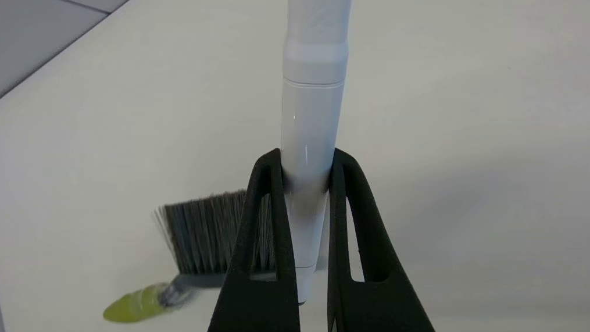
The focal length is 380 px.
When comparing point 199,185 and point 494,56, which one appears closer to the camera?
point 494,56

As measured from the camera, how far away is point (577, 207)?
0.246 metres

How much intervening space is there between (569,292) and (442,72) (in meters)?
0.165

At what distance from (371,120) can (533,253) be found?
142 millimetres

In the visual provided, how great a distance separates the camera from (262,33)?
1.121ft

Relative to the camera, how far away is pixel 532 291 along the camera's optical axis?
255mm

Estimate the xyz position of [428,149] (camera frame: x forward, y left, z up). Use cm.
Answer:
(28.6, -9.7, 1.2)

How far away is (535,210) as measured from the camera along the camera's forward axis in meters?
0.256

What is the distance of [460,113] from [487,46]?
0.047m

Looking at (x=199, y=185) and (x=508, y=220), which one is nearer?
(x=508, y=220)

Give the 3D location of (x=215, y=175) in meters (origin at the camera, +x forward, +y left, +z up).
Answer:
(0.357, 0.077, -0.009)

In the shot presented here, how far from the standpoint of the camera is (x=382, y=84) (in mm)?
300

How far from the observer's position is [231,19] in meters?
0.357

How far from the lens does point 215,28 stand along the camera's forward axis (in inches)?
14.40

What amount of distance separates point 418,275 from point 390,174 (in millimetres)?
78

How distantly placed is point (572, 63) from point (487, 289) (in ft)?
0.508

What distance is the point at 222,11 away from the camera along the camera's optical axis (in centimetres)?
36.3

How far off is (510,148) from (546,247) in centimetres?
6.8

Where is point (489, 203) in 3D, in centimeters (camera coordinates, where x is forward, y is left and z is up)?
(26.8, -13.3, -2.6)

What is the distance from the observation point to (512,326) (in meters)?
0.259
